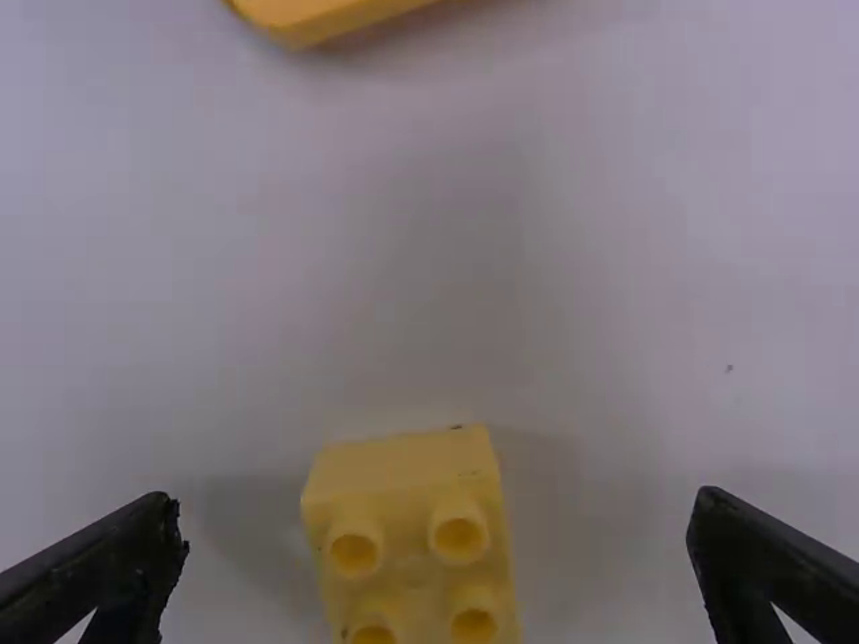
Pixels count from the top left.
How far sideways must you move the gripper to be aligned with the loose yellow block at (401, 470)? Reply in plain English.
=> Seen from the wrist camera, the loose yellow block at (401, 470) is offset from the fingertips by 0.5 centimeters left.
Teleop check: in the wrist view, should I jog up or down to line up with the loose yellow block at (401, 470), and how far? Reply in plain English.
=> In the gripper's frame, the loose yellow block at (401, 470) sits relative to its pointing line, up or down, at 1.5 centimeters up.
